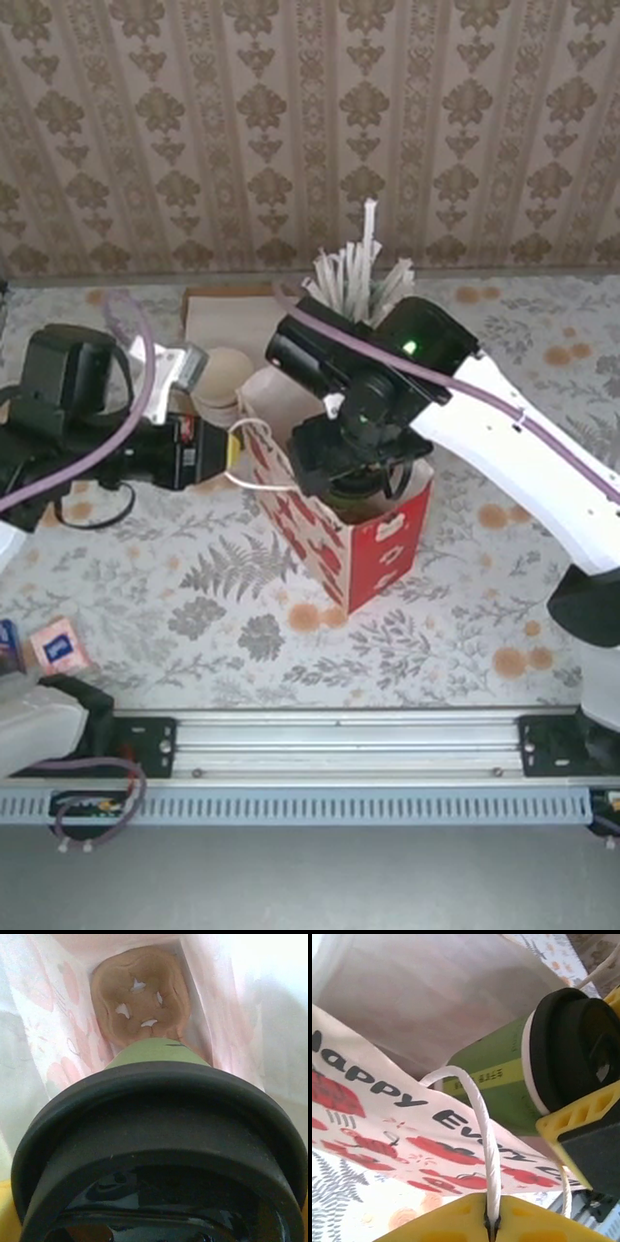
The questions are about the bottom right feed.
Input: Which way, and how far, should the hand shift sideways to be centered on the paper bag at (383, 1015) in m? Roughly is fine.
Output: left 0.10 m
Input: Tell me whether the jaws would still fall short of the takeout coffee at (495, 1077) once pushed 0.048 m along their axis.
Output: yep
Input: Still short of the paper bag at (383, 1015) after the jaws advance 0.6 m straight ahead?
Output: nope
